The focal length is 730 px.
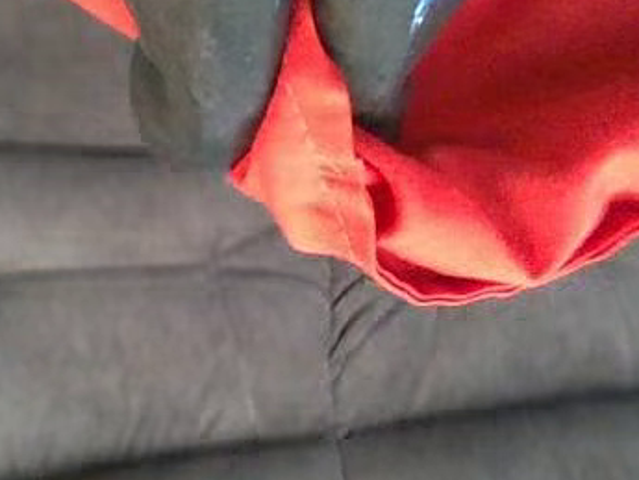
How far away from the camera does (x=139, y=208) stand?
29.05 inches

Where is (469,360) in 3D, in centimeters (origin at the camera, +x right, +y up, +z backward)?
(18.1, -14.6, -91.3)

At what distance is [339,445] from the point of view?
0.85 m

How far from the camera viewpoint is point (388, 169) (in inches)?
3.11

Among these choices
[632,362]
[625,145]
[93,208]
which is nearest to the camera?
[625,145]

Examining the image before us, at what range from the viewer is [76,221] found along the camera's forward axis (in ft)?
2.33

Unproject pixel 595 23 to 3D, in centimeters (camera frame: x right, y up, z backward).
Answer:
(4.1, 3.2, -10.9)

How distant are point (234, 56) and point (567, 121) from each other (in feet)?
0.17

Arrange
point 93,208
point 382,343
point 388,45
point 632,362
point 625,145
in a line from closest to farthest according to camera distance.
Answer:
1. point 388,45
2. point 625,145
3. point 93,208
4. point 382,343
5. point 632,362

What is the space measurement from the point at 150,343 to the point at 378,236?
0.69 m

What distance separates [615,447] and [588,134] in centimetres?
95.7

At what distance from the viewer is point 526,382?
0.94 metres

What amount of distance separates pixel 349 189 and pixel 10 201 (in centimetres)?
67.8

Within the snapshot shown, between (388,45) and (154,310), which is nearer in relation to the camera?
(388,45)

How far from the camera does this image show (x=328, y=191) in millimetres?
76

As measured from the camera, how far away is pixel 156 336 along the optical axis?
0.74 m

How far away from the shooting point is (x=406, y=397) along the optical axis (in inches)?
34.95

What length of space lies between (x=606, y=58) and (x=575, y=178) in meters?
0.03

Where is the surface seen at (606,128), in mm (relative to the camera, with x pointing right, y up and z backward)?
(37, 14, -96)

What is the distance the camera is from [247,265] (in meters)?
0.81

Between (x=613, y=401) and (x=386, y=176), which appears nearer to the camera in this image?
(x=386, y=176)

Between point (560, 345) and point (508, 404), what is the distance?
10.3 cm

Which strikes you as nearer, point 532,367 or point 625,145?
point 625,145
